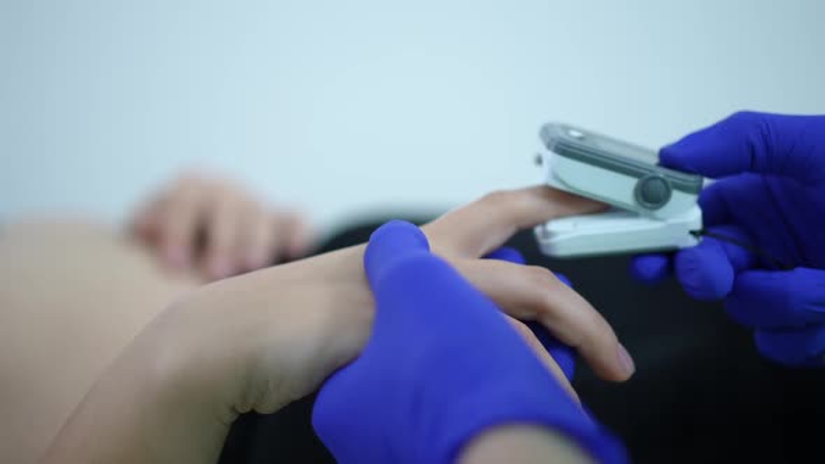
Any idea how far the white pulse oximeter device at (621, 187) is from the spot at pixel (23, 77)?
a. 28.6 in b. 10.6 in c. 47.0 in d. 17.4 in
b
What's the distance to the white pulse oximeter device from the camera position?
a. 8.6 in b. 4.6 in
a
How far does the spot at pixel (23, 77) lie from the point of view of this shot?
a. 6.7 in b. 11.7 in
b
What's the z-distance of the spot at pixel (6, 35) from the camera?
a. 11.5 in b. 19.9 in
a
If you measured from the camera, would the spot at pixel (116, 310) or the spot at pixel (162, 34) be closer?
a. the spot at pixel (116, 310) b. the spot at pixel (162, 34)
a
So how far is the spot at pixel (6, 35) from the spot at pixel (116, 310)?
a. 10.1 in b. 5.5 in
b
